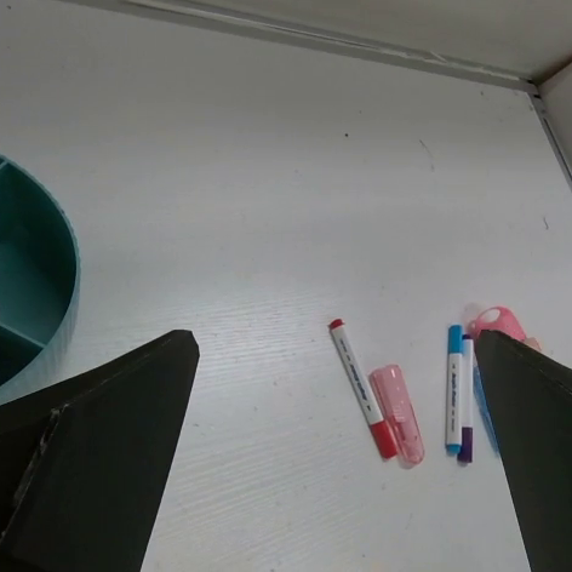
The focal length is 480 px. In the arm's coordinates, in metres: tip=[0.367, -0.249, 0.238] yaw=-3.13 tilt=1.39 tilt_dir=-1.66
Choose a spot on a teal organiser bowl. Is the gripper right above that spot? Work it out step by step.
Teal organiser bowl: at (19, 250)
Spot straight below the gripper: (192, 442)
Offset right in the picture ≈ -0.128 m
Offset up in the picture ≈ 0.103 m
Picture right, in the arm's axes = (cos(yaw), sin(yaw)) = (cos(-3.13), sin(-3.13)) = (-1.000, -0.012)
Picture up, in the arm's axes = (-sin(yaw), cos(yaw)) = (0.012, -1.000)
Move = offset right · picture right + offset up · picture up = -0.128 · (-1.000, -0.012) + 0.103 · (0.012, -1.000) = (0.129, -0.101) m
New position = tip + move = (0.367, -0.249) + (0.129, -0.101) = (0.496, -0.350) m
Length of the move = √(0.129² + (-0.101)²) = 0.164 m
Lined up (within 0.02 m)? 0.164 ≥ 0.02, so no
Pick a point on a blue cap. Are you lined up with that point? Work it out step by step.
Blue cap: at (456, 332)
Spot straight below the gripper: (192, 442)
Offset right in the picture ≈ 0.236 m
Offset up in the picture ≈ 0.122 m
Picture right, in the arm's axes = (cos(yaw), sin(yaw)) = (cos(-3.13), sin(-3.13)) = (-1.000, -0.012)
Picture up, in the arm's axes = (-sin(yaw), cos(yaw)) = (0.012, -1.000)
Move = offset right · picture right + offset up · picture up = 0.236 · (-1.000, -0.012) + 0.122 · (0.012, -1.000) = (-0.235, -0.125) m
New position = tip + move = (0.367, -0.249) + (-0.235, -0.125) = (0.132, -0.374) m
Length of the move = √((-0.235)² + (-0.125)²) = 0.266 m
Lined up (within 0.02 m)? 0.266 ≥ 0.02, so no
